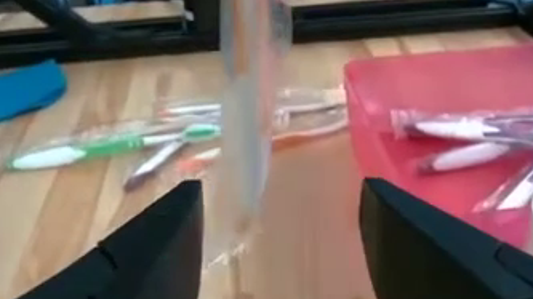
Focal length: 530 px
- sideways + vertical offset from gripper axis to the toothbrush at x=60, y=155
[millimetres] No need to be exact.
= left: 168; down: 129
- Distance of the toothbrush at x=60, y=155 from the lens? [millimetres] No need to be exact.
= 446
